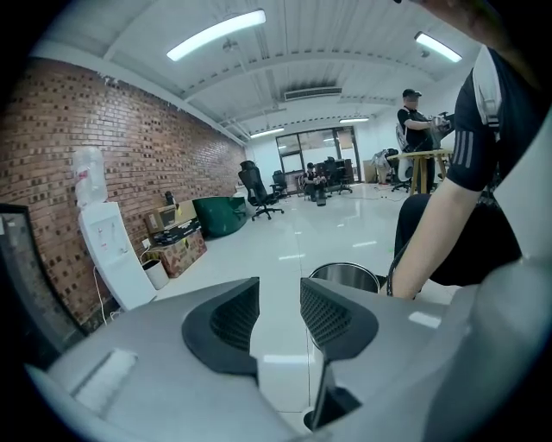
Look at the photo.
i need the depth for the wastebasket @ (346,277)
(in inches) 18.3 inches
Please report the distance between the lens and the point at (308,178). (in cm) 315.0 centimetres
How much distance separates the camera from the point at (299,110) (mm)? 3175 millimetres
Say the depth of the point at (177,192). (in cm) 165.2 centimetres
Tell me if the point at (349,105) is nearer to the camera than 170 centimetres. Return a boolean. false
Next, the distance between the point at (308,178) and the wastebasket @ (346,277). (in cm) 298.9 centimetres
